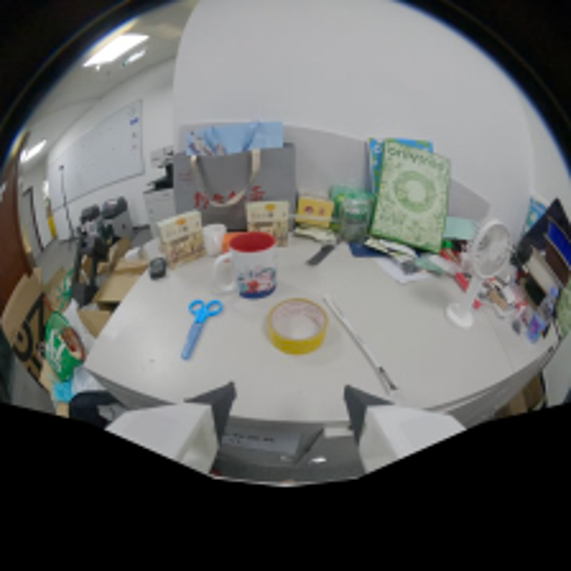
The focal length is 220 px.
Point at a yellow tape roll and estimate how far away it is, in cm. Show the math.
Position in the image: (296, 325)
Endpoints: (268, 326), (325, 326)
Span in the image = 325 - 268 = 57 px
True span ~ 8.5 cm
Distance = focal length * true span / span in the image = 220 * 8.5 / 57 = 32.8 cm
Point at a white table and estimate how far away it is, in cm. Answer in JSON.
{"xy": [421, 345], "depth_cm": 30.1}
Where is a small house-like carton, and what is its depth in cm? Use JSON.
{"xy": [182, 238], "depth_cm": 45.1}
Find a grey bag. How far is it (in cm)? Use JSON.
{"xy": [238, 187], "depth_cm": 49.0}
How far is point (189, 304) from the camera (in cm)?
36.9
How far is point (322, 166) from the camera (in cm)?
57.8
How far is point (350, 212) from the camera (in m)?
0.520
